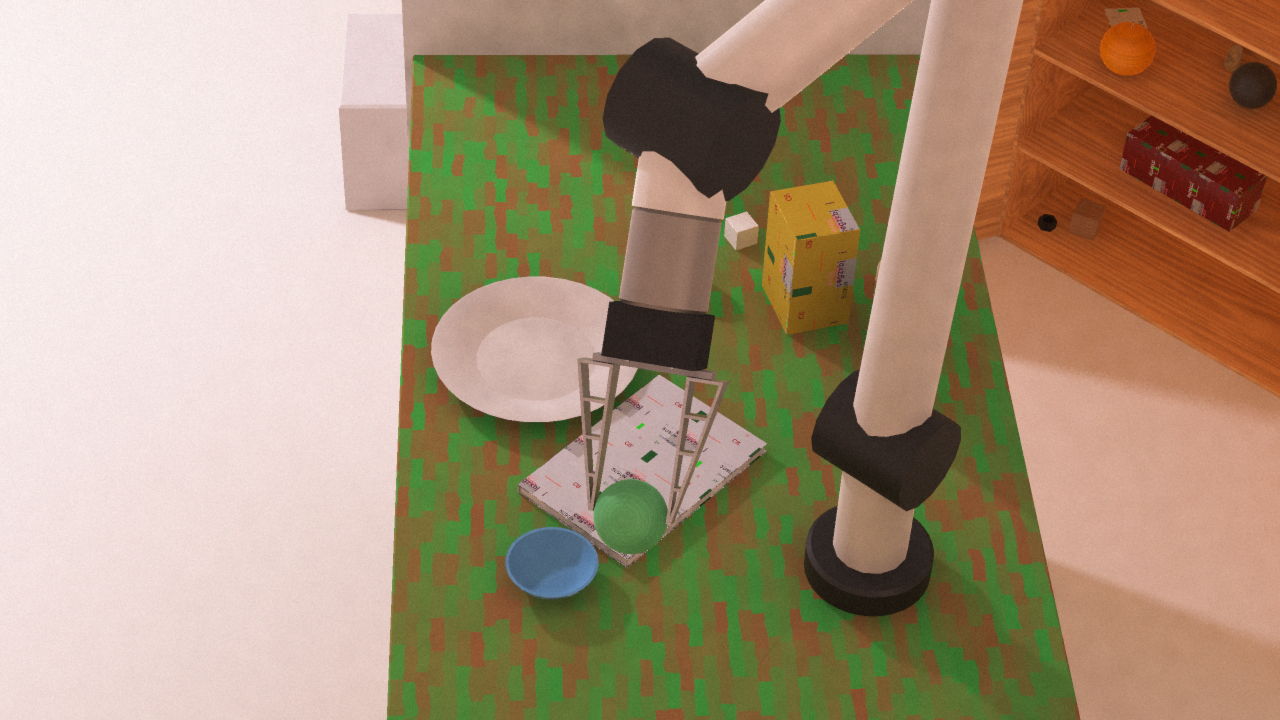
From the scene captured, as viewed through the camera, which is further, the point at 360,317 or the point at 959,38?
the point at 360,317

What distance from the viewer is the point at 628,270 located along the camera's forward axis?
5.898 feet

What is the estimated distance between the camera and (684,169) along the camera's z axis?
1769 millimetres

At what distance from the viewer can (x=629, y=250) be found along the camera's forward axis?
180.0 cm

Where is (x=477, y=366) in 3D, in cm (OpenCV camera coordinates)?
(-16.4, 0.7, 243.7)

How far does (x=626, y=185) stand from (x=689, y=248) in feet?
2.886

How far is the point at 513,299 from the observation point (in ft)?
8.194

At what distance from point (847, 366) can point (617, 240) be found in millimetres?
299

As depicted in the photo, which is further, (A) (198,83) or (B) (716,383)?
(A) (198,83)

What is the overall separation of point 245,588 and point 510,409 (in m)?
0.987

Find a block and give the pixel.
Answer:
(741, 230)

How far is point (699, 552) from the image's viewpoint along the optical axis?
2.274 meters

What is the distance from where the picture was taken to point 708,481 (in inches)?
91.48

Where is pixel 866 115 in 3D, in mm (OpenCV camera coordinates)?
(258, -278, 2754)

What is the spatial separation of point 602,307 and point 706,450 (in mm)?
221

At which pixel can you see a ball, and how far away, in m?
(630, 516), 1.798 m

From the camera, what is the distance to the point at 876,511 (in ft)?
7.078

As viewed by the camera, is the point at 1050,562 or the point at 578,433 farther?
the point at 1050,562

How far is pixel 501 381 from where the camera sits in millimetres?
2423
